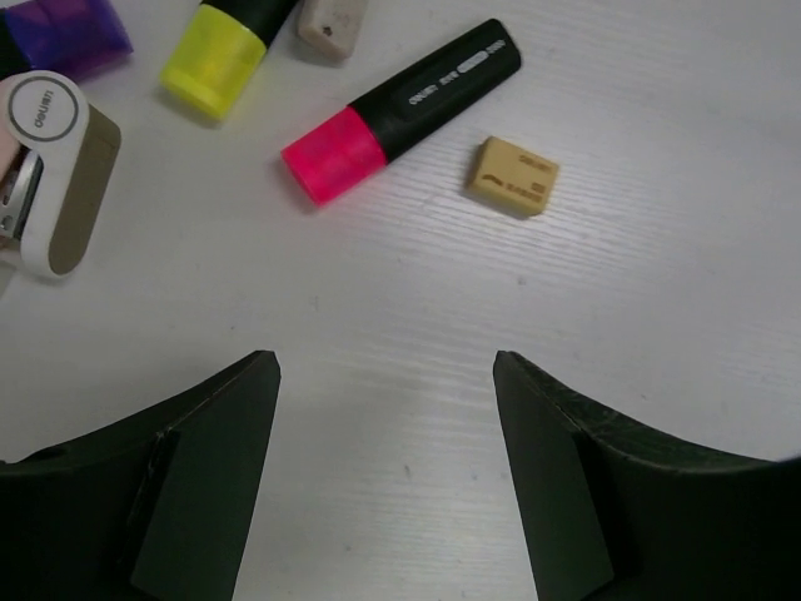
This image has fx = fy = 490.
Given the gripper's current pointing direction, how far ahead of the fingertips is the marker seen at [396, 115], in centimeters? Estimated 9.3 cm.
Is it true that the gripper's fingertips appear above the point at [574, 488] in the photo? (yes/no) Yes.
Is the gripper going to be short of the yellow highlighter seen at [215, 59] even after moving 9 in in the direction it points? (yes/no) No.
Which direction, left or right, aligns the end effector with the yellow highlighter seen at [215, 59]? The answer is left.
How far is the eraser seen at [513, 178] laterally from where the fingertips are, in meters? I'd say 0.051 m right.
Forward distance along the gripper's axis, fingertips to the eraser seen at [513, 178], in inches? Around 3.3 in forward.
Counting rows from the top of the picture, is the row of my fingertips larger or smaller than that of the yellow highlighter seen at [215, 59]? The row number is larger for the fingertips.
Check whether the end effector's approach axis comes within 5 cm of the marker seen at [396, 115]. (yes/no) Yes.
